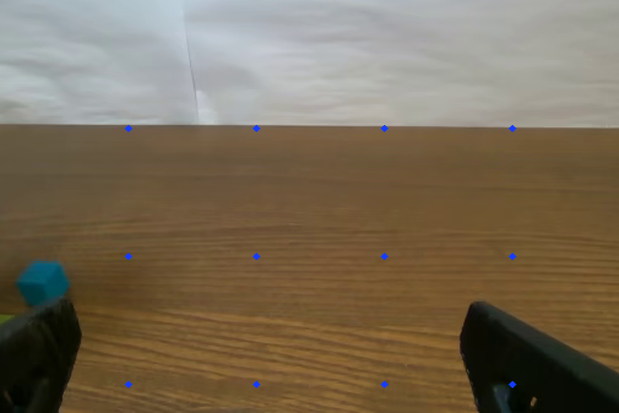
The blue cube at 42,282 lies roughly 11.8 in from the fingertips.
